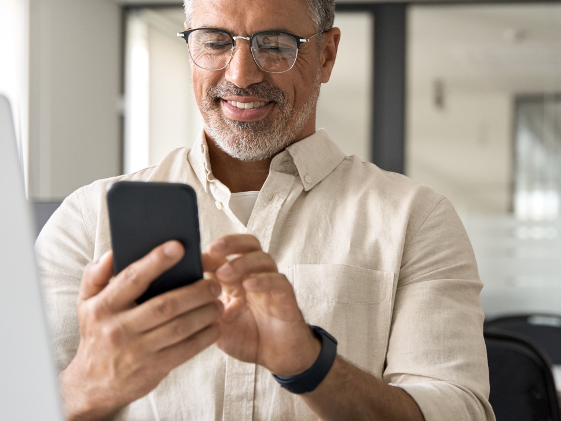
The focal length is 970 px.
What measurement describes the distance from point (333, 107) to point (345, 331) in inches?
172

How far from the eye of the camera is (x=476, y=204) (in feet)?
17.8

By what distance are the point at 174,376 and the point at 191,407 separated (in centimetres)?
5

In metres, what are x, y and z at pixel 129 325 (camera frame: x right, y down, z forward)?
(-0.14, 0.11, 0.93)

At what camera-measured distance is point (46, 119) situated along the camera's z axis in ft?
16.8

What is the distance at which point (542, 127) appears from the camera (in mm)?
5318

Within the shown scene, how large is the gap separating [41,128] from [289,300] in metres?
4.28

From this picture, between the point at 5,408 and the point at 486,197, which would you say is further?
the point at 486,197

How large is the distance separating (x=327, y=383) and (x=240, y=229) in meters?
0.42

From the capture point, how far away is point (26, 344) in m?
0.67

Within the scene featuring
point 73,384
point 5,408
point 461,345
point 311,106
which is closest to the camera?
point 5,408

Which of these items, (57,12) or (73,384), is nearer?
(73,384)

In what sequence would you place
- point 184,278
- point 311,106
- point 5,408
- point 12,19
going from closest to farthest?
point 5,408 < point 184,278 < point 311,106 < point 12,19

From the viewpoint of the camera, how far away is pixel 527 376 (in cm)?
222

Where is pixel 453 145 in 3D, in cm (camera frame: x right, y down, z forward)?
(98, -37, 546)

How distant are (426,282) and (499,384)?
99cm

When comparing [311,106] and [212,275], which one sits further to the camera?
[311,106]

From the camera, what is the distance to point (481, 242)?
544 cm

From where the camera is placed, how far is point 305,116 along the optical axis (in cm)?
156

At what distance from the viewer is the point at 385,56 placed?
222 inches

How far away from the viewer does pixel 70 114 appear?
5.40m

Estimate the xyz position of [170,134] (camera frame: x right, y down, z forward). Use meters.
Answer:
(-0.66, -0.46, 5.97)

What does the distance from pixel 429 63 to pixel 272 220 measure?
4286 millimetres
